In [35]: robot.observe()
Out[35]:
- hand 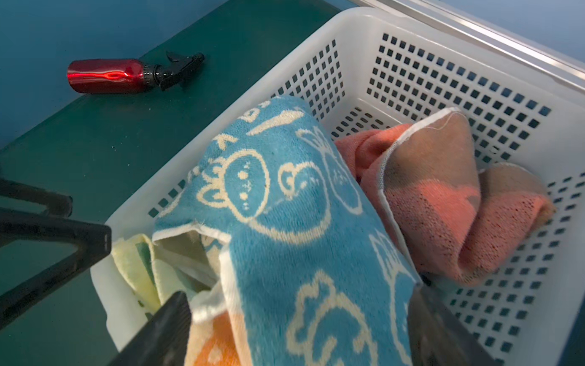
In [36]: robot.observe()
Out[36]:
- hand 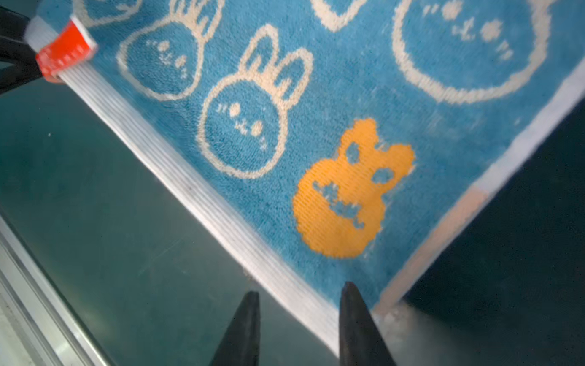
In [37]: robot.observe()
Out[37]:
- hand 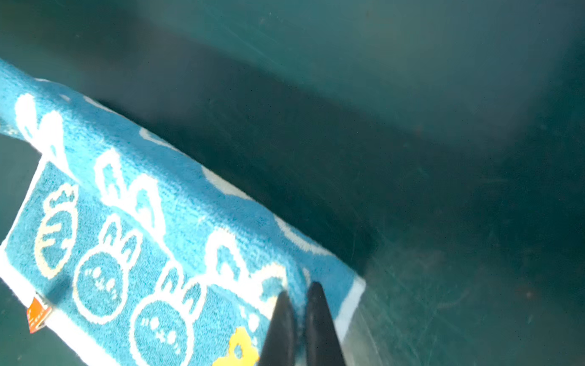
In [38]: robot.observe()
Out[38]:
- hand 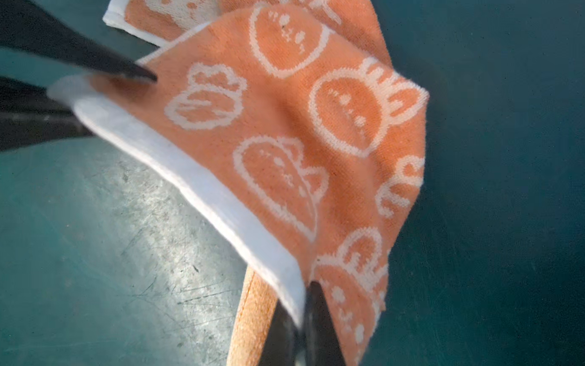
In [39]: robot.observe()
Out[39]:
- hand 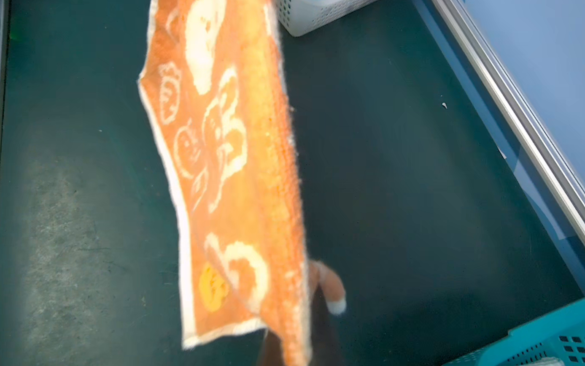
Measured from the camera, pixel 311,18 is 40.6 cm away.
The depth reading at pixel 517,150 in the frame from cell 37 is 15.8 cm.
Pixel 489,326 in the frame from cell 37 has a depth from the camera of 16.1 cm.
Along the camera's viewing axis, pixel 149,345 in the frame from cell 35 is 7.5 cm out.
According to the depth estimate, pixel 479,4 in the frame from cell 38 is 17.9 cm from the camera.
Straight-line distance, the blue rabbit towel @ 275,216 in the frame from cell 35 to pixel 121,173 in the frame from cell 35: 30.6 cm.
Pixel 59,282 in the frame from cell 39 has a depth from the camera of 29.3 cm.
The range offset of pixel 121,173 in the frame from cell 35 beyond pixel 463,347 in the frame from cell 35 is 29.6 cm.
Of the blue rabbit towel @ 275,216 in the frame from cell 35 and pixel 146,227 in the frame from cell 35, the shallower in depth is the blue rabbit towel @ 275,216 in the frame from cell 35.
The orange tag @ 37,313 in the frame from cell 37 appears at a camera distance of 21.8 cm.
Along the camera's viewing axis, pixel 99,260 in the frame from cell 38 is 20.1 cm out.
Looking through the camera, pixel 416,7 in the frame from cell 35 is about 32.8 cm away.
